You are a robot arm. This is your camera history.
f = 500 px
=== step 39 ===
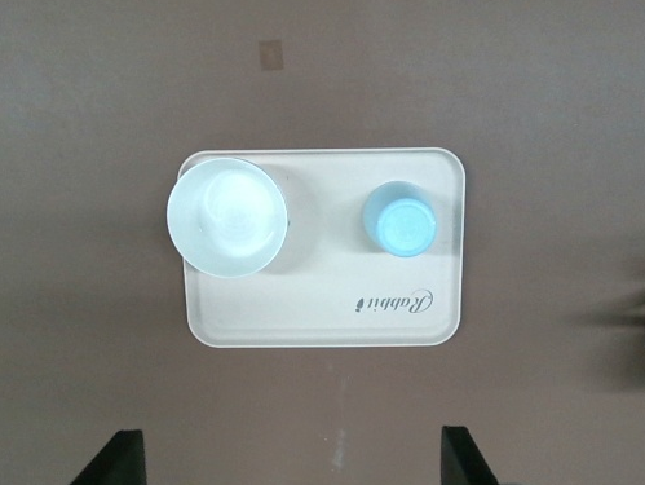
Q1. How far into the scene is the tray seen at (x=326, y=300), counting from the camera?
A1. 56.4 centimeters

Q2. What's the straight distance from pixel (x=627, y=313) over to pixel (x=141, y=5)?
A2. 62.2 centimeters

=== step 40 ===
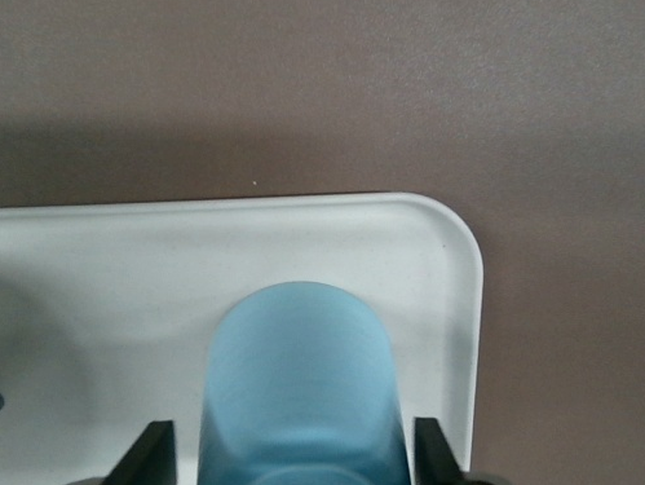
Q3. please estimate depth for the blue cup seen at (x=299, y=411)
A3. 13.2 centimeters

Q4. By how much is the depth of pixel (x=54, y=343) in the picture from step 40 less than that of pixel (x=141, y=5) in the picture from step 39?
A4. 32.0 centimeters

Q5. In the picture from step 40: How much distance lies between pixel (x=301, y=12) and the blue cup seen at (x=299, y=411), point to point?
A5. 12.8 centimeters

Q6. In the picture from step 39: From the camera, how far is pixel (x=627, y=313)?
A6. 55.9 centimeters

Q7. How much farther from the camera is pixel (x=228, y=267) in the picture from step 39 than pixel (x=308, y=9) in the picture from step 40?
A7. 34.4 centimeters

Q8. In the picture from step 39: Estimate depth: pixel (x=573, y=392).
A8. 57.8 centimeters

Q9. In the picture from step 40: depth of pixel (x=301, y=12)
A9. 17.0 centimeters

